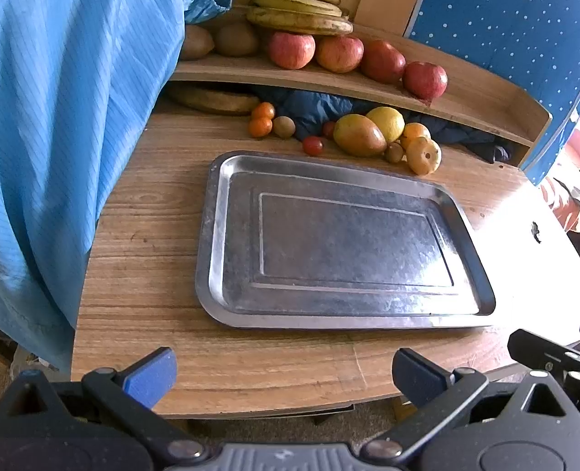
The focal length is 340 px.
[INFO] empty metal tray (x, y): x=218, y=235
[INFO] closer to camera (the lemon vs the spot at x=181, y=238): The spot at x=181, y=238
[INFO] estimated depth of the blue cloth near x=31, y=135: 19.8 centimeters
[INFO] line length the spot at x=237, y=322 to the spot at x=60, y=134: 21.2 centimeters
